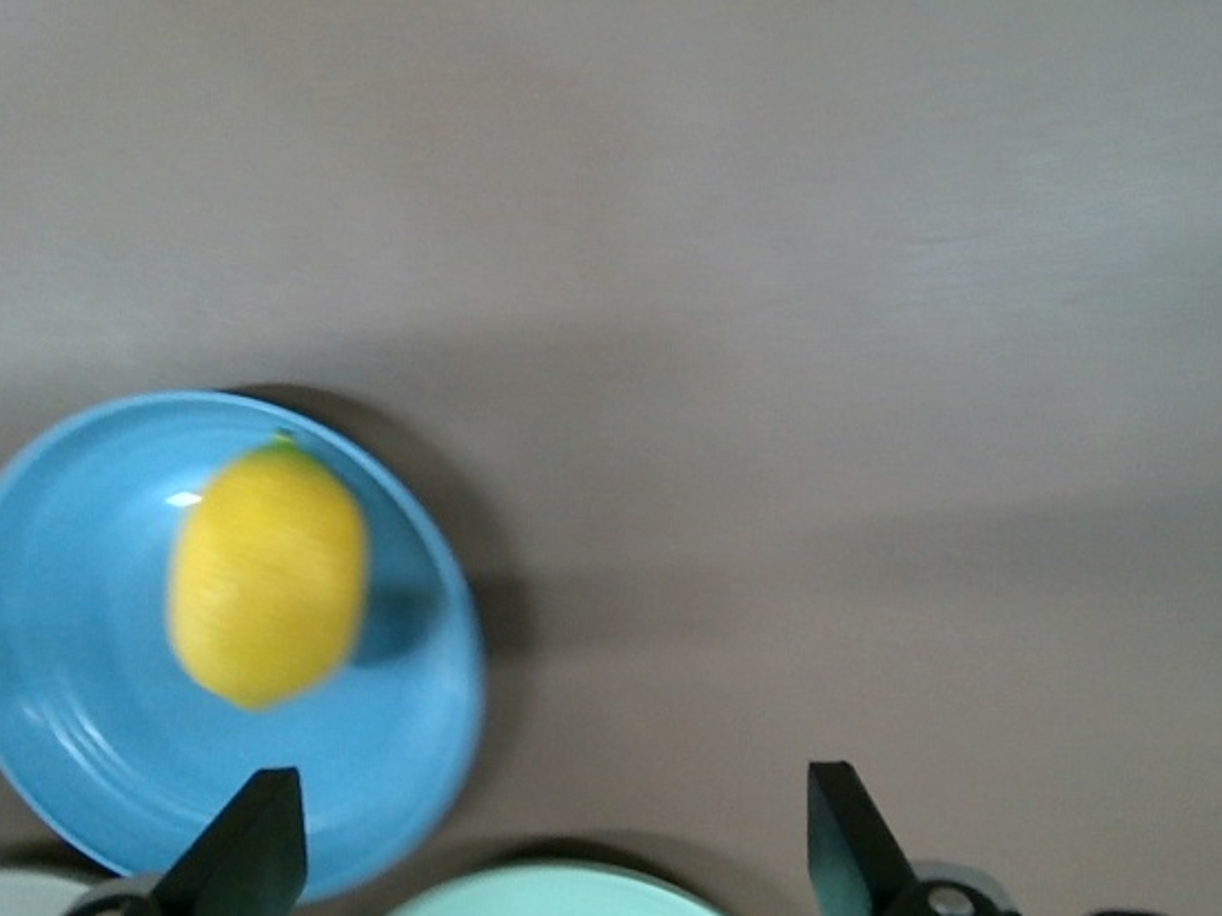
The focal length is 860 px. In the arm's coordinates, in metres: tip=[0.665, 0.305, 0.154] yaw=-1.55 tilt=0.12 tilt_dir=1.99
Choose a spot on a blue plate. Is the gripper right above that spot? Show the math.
Blue plate: pixel (125, 752)
Going straight down, the gripper lands at: (627, 556)
Gap right in the image ≈ -0.200 m
Gap up in the image ≈ -0.081 m
Image right, in the arm's axes = (cos(yaw), sin(yaw)) = (cos(-1.55), sin(-1.55)) = (0.021, -1.000)
Image up, in the arm's axes = (-sin(yaw), cos(yaw)) = (1.000, 0.021)
Move = gap right × image right + gap up × image up = -0.200 × (0.021, -1.000) + (-0.081) × (1.000, 0.021) = (-0.085, 0.198) m
Goal = tip + move = (0.665, 0.305) + (-0.085, 0.198) = (0.580, 0.503) m
Distance to move = √((-0.085)² + 0.198²) = 0.215 m
Lined up (within 0.02 m)? 0.215 ≥ 0.02, so no
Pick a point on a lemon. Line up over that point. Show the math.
Lemon: pixel (267, 591)
Going straight down, the gripper lands at: (627, 556)
Gap right in the image ≈ -0.109 m
Gap up in the image ≈ 0.003 m
Image right, in the arm's axes = (cos(yaw), sin(yaw)) = (cos(-1.55), sin(-1.55)) = (0.021, -1.000)
Image up, in the arm's axes = (-sin(yaw), cos(yaw)) = (1.000, 0.021)
Move = gap right × image right + gap up × image up = -0.109 × (0.021, -1.000) + 0.003 × (1.000, 0.021) = (0.001, 0.109) m
Goal = tip + move = (0.665, 0.305) + (0.001, 0.109) = (0.666, 0.414) m
Distance to move = √(0.001² + 0.109²) = 0.109 m
Lined up to begin with (within 0.02 m)? 0.109 ≥ 0.02, so no
